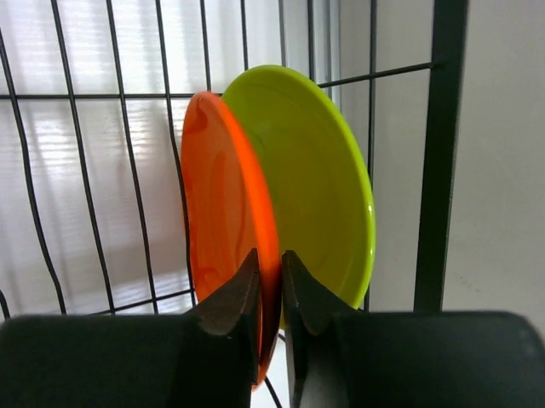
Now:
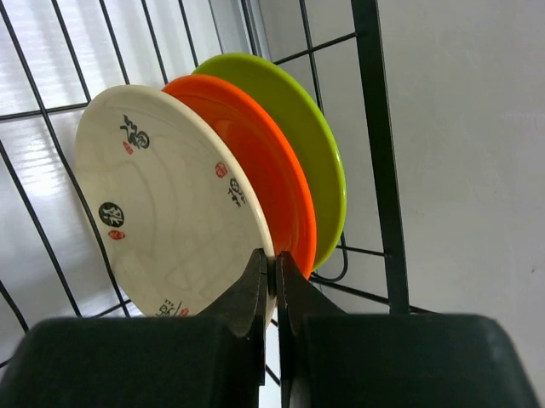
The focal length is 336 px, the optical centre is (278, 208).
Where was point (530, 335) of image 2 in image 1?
out of view
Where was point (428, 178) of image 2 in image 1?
[493, 251]
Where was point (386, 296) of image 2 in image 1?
hidden
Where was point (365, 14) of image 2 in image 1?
[448, 42]
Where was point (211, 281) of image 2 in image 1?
hidden
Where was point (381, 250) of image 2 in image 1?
hidden
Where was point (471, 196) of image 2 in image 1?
out of view
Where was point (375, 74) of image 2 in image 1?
[446, 119]
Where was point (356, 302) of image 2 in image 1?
hidden
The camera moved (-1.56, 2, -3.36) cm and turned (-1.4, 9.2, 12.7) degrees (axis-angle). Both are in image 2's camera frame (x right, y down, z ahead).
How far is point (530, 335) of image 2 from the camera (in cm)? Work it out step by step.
Same point in image 1: out of view, so can't triangulate
Estimated depth ≈ 26.4 cm
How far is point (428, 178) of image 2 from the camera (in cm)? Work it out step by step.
Same point in image 1: (493, 251)
Lens distortion: small
With the camera's turn undone = (493, 251) rotated by (1.4, -9.2, -12.7) degrees = (426, 201)
Disparity in y = 201 − 178 = 23 px
Pixels from centre = 201 − 208 = -7 px
Depth = (focal length × move down − pixels from centre × move ahead) / disparity = (336 × 2 − (-7) × (-3.36)) / 23 = (672 − 23.52) / 23 = 648.48 / 23 = 28.2 cm
